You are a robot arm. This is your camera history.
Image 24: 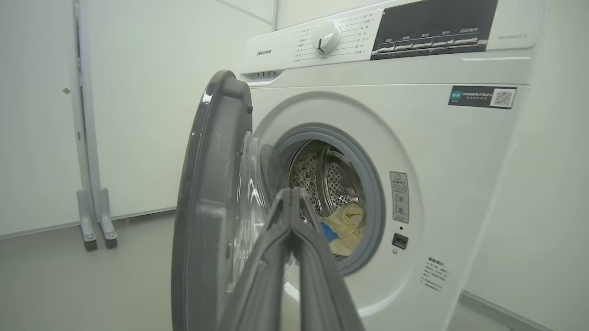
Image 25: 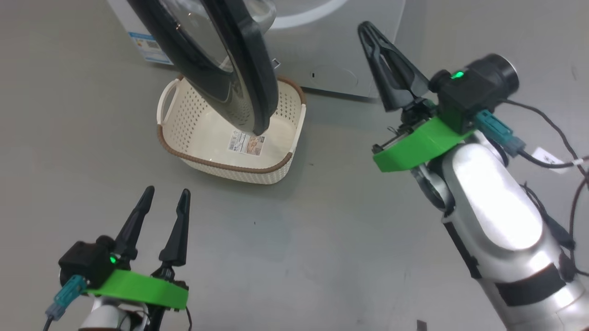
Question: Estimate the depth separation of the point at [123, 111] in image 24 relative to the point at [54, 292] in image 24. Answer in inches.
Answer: Depth difference is 11.9in.

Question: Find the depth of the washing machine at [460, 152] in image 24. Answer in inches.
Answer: Around 10.8in.

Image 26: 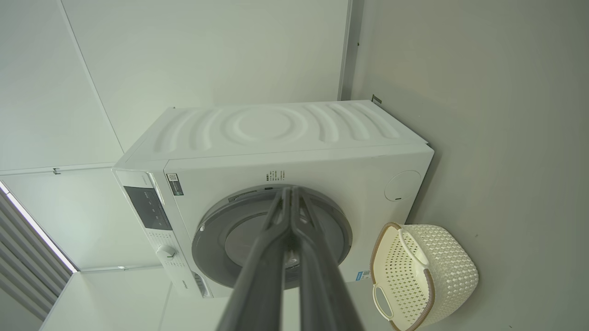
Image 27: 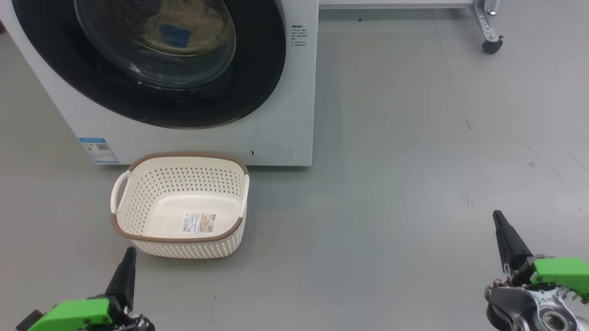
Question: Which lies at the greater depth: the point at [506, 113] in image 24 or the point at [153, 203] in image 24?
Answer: I'd go with the point at [153, 203] in image 24.

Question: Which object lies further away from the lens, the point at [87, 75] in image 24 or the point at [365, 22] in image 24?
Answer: My answer is the point at [87, 75] in image 24.

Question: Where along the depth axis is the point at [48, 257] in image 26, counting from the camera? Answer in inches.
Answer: 52.4in from the camera.

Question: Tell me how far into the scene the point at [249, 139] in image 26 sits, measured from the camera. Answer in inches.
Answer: 23.6in, roughly.

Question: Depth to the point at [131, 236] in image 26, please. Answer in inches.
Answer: Close to 54.8in.

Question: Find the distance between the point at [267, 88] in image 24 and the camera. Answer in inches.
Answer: The point at [267, 88] in image 24 sits about 19.8in away.

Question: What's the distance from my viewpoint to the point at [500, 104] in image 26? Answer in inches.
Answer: I'd estimate 16.6in.

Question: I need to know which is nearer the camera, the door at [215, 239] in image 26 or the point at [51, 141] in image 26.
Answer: That would be the door at [215, 239] in image 26.

